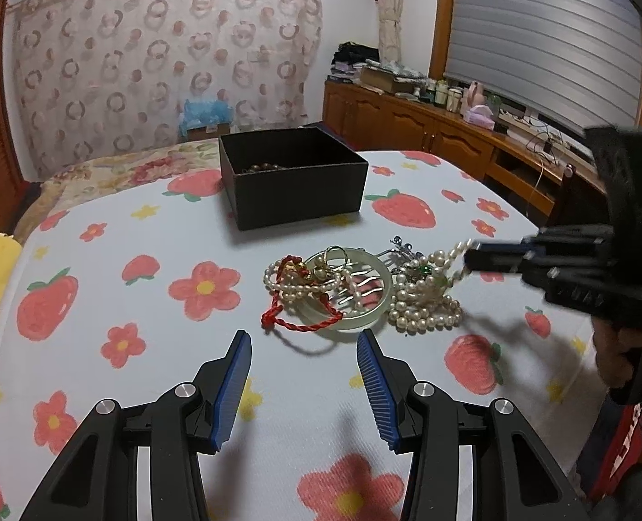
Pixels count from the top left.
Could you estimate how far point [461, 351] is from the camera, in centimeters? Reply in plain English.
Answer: The depth of point [461, 351] is 17.4 centimeters.
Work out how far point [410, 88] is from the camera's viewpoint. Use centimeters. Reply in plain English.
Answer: Looking through the camera, point [410, 88] is about 150.1 centimeters away.
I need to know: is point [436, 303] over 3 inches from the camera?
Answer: yep
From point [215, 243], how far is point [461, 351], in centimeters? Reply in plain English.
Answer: The actual distance between point [215, 243] and point [461, 351] is close to 21.6 centimeters.
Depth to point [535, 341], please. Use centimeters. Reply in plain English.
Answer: Along the camera's viewing axis, point [535, 341] is 18.3 centimeters out.
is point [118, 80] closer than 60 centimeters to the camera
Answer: nope
